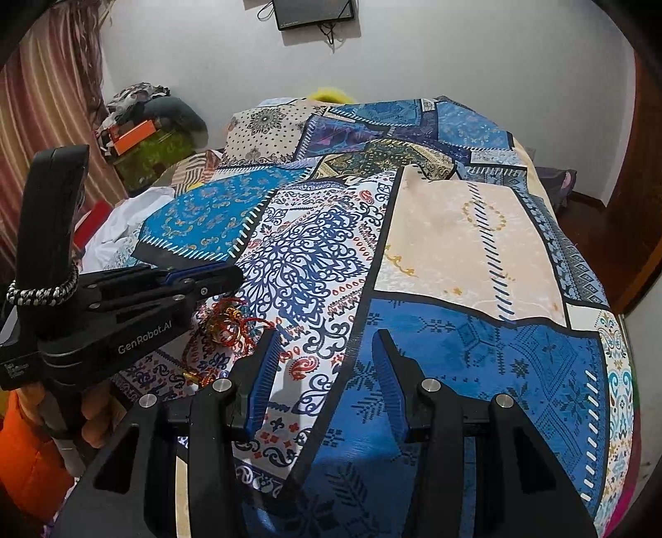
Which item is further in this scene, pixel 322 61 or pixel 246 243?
pixel 322 61

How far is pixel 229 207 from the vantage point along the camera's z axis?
1.079ft

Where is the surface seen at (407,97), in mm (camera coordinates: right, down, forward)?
(460, -959, 1088)

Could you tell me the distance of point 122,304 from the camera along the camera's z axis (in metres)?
0.102

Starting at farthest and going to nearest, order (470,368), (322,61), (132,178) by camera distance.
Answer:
(132,178), (322,61), (470,368)

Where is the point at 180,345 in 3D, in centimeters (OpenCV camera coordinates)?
(-10.4, 5.2, 16.1)

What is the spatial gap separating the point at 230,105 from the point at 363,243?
5.416 ft

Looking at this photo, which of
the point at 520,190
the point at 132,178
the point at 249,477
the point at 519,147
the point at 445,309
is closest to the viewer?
the point at 249,477

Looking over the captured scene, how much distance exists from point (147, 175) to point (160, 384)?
1685mm

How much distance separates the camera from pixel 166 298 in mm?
115

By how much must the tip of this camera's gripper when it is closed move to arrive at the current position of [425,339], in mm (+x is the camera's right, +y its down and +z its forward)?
(57, 1, 3)

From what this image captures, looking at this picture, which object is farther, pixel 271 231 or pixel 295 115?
pixel 295 115

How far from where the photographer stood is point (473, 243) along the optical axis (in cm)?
20.9

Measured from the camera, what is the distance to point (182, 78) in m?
1.145

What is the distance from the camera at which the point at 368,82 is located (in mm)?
1081

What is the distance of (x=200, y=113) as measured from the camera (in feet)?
4.467

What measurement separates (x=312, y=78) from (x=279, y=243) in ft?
4.595

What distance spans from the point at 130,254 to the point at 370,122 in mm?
654

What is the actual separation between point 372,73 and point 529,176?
3.593 feet

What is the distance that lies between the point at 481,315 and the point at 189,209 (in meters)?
0.394

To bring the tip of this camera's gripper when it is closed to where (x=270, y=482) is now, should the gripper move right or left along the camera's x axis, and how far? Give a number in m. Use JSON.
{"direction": "left", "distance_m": 0.023}

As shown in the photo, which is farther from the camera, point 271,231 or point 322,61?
point 322,61

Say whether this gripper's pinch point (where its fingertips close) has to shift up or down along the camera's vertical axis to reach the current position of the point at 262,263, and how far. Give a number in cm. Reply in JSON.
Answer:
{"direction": "up", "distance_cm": 4.5}

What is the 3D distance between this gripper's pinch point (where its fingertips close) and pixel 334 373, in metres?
0.018

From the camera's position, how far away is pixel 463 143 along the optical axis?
0.473 metres

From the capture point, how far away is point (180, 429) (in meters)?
0.062

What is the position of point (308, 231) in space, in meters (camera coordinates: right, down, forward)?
(-0.011, -0.035, 0.207)
